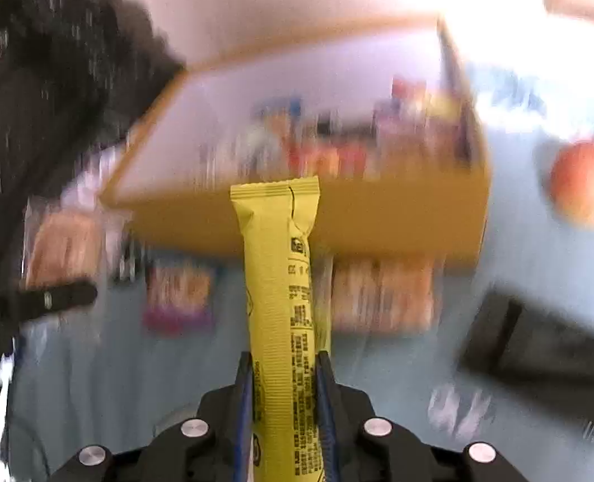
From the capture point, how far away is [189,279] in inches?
11.94

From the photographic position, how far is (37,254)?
17.8 centimetres

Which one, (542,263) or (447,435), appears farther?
(542,263)

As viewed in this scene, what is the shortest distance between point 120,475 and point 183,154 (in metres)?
0.40

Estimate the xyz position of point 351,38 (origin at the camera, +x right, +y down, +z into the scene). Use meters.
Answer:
(0.058, -0.217, 0.318)

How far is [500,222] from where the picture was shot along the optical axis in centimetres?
26.5

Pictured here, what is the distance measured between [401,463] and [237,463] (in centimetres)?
3.8

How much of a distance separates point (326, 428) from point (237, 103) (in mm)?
434

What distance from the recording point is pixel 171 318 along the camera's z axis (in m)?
0.30

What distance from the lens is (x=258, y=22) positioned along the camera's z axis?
0.43 m

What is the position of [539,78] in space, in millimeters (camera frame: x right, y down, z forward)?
(298, -211, 313)

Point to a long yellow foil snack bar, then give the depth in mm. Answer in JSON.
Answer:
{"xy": [284, 312], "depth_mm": 117}

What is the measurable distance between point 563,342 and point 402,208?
15.8cm

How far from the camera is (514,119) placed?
1.058 feet

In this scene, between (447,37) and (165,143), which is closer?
(447,37)

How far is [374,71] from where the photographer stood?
0.35 m

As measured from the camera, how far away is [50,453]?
286 millimetres

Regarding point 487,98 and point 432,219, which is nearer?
point 432,219
